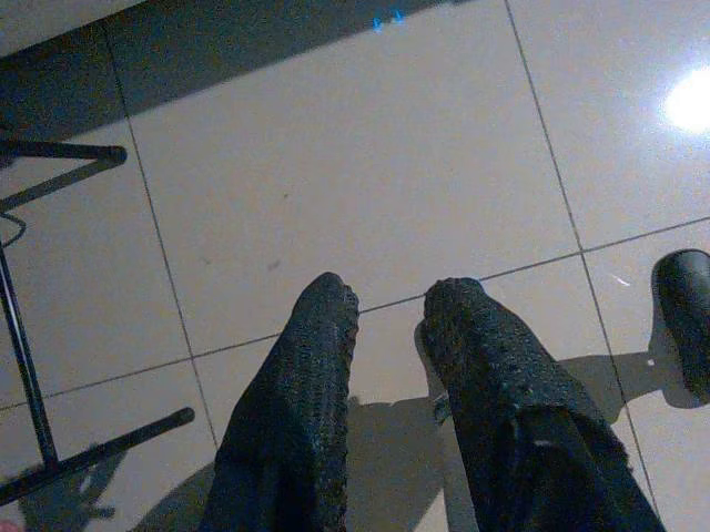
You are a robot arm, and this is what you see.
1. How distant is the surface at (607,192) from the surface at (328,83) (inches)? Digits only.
16.2
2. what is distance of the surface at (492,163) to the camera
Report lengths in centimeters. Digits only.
61.7
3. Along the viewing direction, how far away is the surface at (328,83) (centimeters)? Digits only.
65.3
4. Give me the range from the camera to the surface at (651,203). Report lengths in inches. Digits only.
23.0
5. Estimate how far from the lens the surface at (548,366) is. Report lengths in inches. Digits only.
2.6
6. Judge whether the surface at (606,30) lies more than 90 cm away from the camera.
No.
